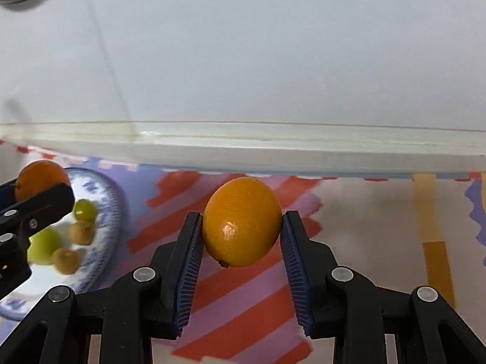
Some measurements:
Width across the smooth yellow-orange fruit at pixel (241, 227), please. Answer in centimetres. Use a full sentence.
The smooth yellow-orange fruit at pixel (241, 227) is roughly 3.6 centimeters across.
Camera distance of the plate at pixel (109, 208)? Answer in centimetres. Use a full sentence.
The plate at pixel (109, 208) appears at a camera distance of 28.9 centimeters.
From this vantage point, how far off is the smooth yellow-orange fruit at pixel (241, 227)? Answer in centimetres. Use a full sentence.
The smooth yellow-orange fruit at pixel (241, 227) is at a depth of 10.4 centimeters.
